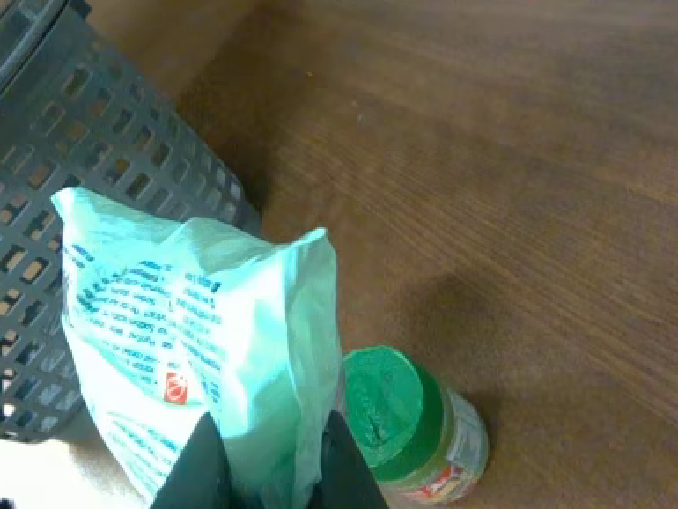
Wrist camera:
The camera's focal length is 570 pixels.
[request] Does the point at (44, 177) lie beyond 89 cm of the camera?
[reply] No
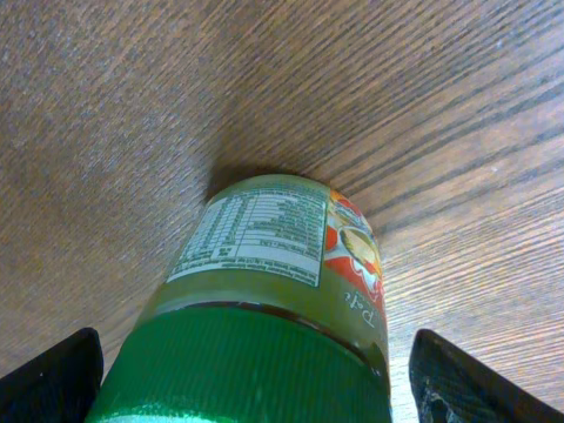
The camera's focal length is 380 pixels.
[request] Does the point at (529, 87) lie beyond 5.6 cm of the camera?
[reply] Yes
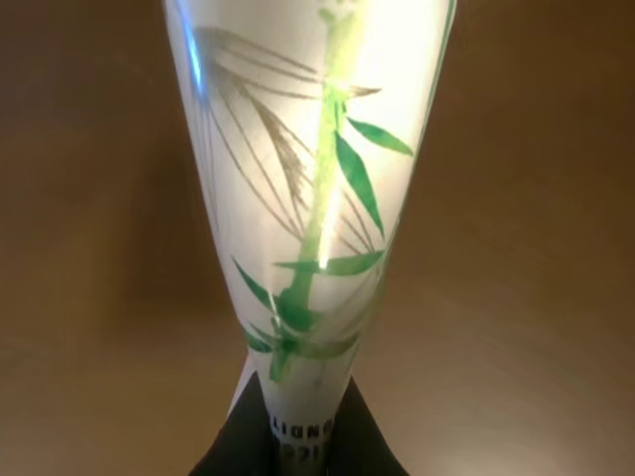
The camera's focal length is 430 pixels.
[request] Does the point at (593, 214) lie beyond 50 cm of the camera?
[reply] No
